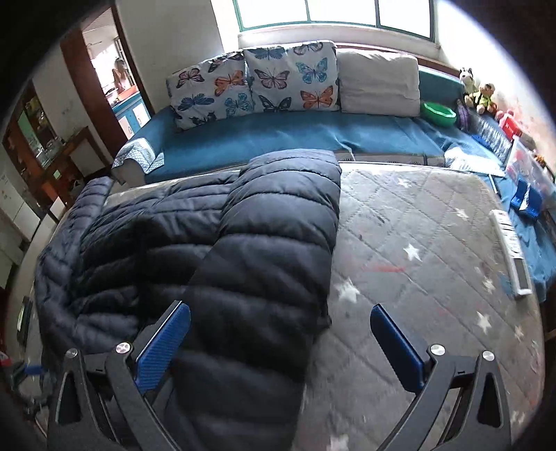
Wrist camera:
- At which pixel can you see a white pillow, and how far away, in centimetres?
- (x=379, y=83), 84.8cm
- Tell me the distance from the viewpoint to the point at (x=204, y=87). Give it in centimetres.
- Roughly 96.4cm
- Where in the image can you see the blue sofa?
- (x=295, y=135)
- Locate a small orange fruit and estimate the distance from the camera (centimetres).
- Not visible
